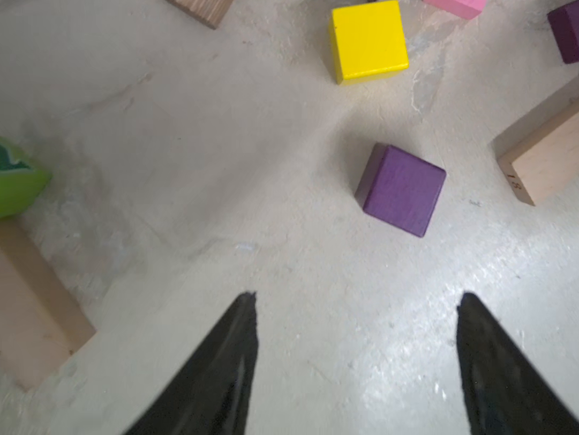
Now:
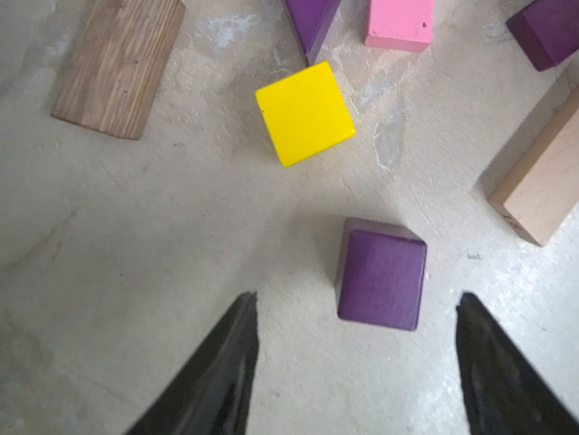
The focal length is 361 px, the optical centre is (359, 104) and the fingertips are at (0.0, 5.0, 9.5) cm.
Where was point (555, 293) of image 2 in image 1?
[535, 251]
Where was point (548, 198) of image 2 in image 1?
[550, 168]
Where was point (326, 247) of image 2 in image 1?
[354, 162]
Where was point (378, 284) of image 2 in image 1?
[401, 192]
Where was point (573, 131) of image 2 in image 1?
out of view
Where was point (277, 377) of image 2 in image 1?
[292, 256]
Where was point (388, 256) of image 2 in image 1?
[414, 172]
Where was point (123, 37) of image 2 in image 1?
out of view
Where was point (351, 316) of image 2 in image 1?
[373, 213]
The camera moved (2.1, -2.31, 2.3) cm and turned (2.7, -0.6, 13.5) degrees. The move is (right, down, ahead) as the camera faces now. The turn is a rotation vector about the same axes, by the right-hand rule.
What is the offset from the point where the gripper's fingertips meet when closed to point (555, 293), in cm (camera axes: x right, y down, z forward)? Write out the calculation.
Match in image 1: (535, 251)
Lens distortion: small
Without the rotation = (535, 251) rotated by (-2.7, 0.6, -13.5) degrees = (575, 225)
Parallax in y = 225 - 293 = -68 px
Pixels from centre = 225 - 104 = 121 px
Depth = (focal length · move down - pixels from centre · move ahead) / parallax = (361 · (-2.31) - 121 · 2.3) / (-68) = (-833.91 - 278.3) / (-68) = -1112.21 / (-68) = 16.4 cm
Right of the camera ≈ 9.0 cm
Down from the camera ≈ 8.0 cm
From the fingertips = (right, down, depth) - fingertips = (9.0, 8.0, 16.4) - (0.0, 5.0, 9.5) = (9.0, 3.0, 6.9) cm
Between the fingers? no
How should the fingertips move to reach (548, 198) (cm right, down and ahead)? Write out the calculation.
Match in image 1: (550, 168)
Lens distortion: small
Without the rotation = (550, 168) rotated by (-2.7, 0.6, -13.5) degrees = (568, 138)
Parallax in y = 138 - 198 = -60 px
Pixels from centre = 138 - 104 = 34 px
Depth = (focal length · move down - pixels from centre · move ahead) / parallax = (361 · (-2.31) - 34 · 2.3) / (-60) = (-833.91 - 78.2) / (-60) = -912.11 / (-60) = 15.2 cm
Right of the camera ≈ 8.0 cm
Down from the camera ≈ 3.7 cm
From the fingertips = (right, down, depth) - fingertips = (8.0, 3.7, 15.2) - (0.0, 5.0, 9.5) = (8.0, -1.3, 5.7) cm
Between the fingers? no
